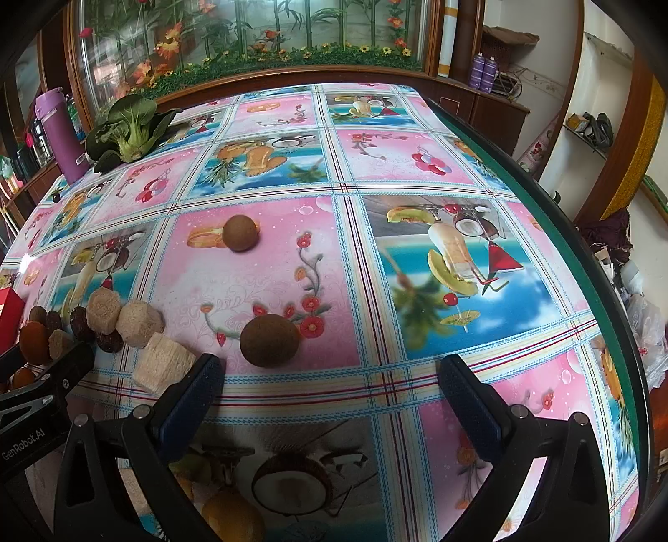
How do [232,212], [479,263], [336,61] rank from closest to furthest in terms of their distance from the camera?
[479,263], [232,212], [336,61]

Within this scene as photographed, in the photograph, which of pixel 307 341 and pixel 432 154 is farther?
pixel 432 154

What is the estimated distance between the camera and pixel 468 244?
0.161m

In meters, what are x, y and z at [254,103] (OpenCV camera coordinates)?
(-0.129, -0.299, 0.340)

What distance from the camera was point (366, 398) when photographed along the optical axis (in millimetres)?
104

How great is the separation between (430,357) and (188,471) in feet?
0.420

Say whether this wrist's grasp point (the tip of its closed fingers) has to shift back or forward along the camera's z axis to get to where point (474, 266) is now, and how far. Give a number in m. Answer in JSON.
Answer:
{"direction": "forward", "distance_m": 0.021}

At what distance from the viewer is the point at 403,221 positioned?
172 mm

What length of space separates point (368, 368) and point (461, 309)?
64mm

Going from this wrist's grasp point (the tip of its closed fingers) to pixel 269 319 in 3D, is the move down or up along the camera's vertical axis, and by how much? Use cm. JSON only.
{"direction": "up", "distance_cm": 2.0}

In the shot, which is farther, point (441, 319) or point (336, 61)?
point (336, 61)

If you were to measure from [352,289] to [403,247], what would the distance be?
0.047m

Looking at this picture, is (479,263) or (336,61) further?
(336,61)

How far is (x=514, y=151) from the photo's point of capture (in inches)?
42.36

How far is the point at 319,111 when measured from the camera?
319 millimetres

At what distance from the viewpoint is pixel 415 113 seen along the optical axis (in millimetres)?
327

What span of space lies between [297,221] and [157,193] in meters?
0.160

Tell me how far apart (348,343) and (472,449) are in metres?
0.081

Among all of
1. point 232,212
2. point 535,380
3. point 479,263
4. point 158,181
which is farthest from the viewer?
point 158,181

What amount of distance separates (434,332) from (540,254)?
0.132 meters

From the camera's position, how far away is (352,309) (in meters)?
0.131

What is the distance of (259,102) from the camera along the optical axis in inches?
13.41

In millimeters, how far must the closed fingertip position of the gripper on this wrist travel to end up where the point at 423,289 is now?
61

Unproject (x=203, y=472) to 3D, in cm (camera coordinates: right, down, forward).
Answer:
(-5.6, 8.4, 8.0)

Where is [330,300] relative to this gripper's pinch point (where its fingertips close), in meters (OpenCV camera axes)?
(-0.001, -0.027, 0.005)

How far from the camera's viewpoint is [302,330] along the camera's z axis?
0.125 metres

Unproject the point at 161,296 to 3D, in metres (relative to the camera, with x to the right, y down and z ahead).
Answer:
(-0.105, 0.009, 0.134)
